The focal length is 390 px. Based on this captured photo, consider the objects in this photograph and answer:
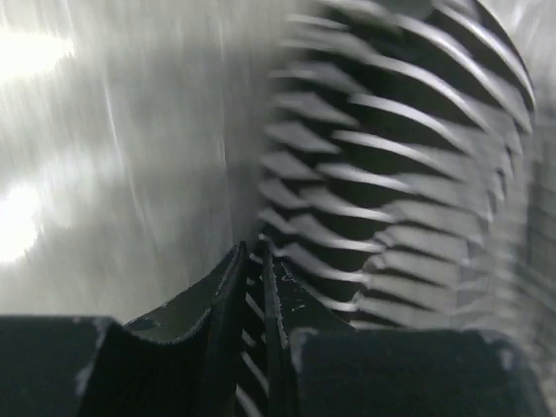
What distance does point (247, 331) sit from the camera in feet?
0.501

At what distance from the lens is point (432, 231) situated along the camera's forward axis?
7.03 inches

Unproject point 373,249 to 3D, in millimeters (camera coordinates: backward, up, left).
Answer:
(-166, -18, -41)

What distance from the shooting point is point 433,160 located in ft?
0.555

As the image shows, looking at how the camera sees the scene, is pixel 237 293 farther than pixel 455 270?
No

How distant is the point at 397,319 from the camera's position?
183 millimetres

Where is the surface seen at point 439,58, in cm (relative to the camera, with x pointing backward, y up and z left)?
(-15.9, 6.2, -6.6)

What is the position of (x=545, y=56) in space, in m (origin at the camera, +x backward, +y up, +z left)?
(-0.188, 0.074, -0.130)

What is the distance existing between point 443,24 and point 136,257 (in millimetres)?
152

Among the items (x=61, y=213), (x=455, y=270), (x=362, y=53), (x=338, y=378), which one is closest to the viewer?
(x=338, y=378)

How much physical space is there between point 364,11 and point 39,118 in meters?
0.118

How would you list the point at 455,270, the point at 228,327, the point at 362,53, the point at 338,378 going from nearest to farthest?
the point at 338,378, the point at 228,327, the point at 362,53, the point at 455,270

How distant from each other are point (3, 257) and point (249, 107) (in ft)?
0.314

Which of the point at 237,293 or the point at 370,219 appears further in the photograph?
the point at 370,219

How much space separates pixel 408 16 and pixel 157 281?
14.1 centimetres

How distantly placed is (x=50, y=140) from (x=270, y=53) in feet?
0.256

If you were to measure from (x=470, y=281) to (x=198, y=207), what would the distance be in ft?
0.488

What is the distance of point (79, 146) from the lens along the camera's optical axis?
12.1cm

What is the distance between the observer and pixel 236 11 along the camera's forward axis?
0.128 metres

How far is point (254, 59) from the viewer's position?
0.135 metres

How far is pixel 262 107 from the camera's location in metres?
0.141

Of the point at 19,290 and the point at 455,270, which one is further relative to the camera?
the point at 455,270

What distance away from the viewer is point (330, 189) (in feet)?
0.503
